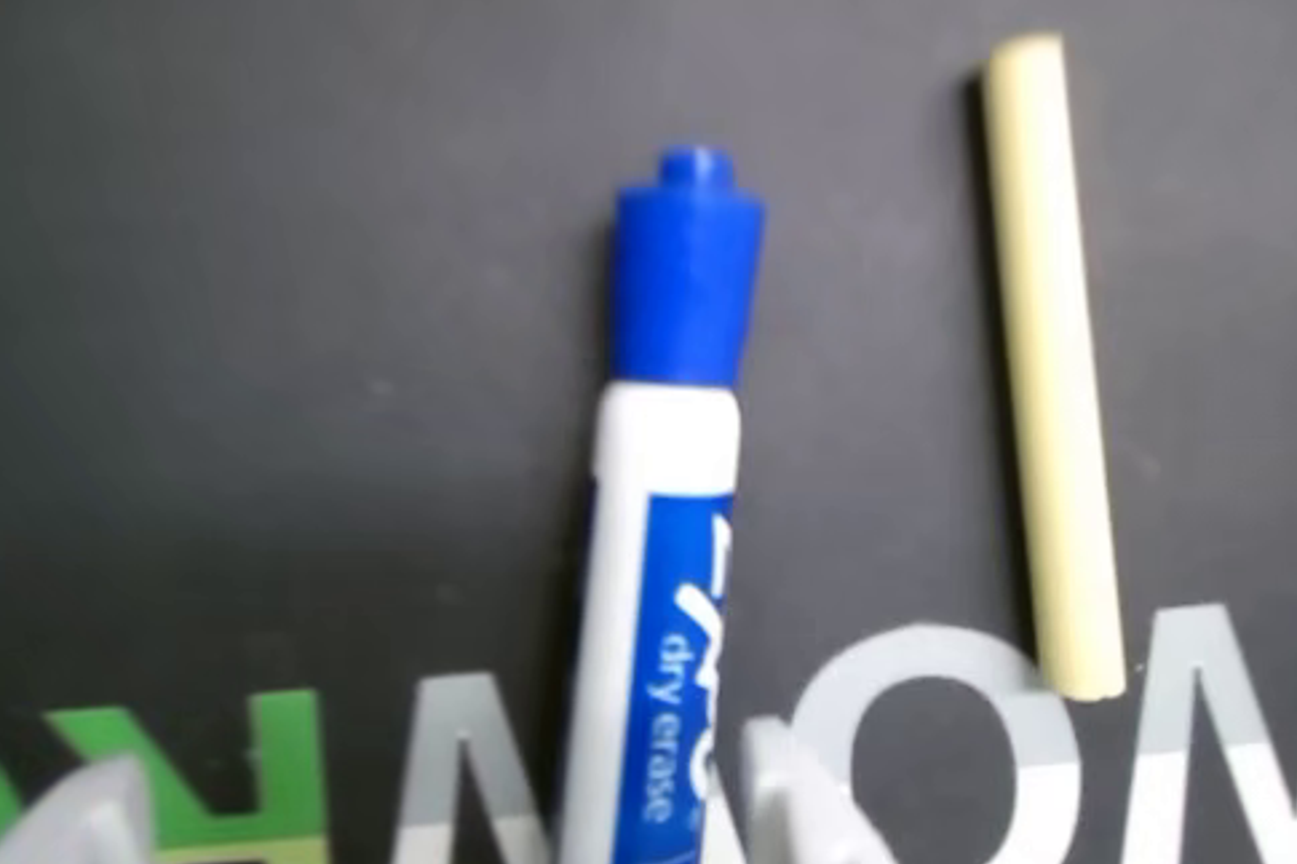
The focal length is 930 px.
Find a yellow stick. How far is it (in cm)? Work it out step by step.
Pixel: (1052, 370)
Endpoints: (1020, 37), (1082, 698)
Size in the image = √((1082 − 1020)² + (698 − 37)²) = 664 px
True size ≈ 7.9 cm
Distance from the camera = focal length × true size / size in the image = 930 × 7.9 / 664 = 11.1 cm
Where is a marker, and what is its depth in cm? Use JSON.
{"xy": [659, 611], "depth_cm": 10.2}
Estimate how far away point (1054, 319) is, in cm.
11.2
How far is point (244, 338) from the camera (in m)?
0.118
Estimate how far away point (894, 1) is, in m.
0.119
